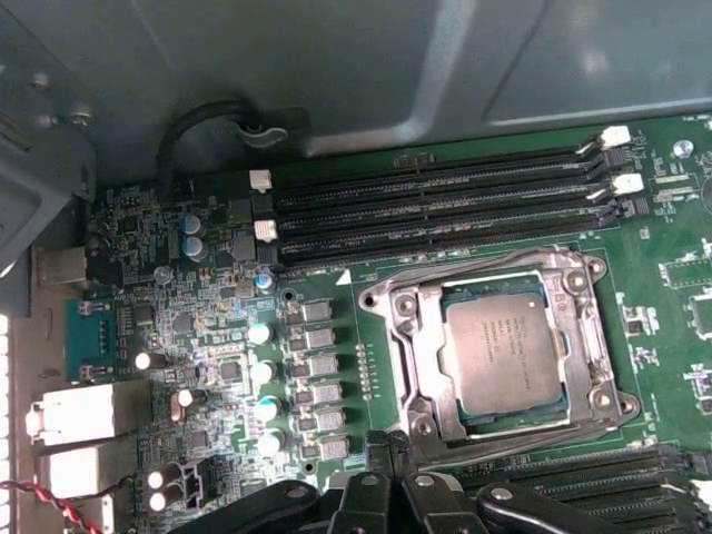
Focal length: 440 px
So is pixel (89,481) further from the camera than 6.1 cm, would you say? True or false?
True
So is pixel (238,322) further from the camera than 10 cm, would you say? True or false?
True
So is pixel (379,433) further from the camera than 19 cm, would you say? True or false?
False
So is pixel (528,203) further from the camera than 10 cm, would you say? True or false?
True
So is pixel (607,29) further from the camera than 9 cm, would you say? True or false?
True
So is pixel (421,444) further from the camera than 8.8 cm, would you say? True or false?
True
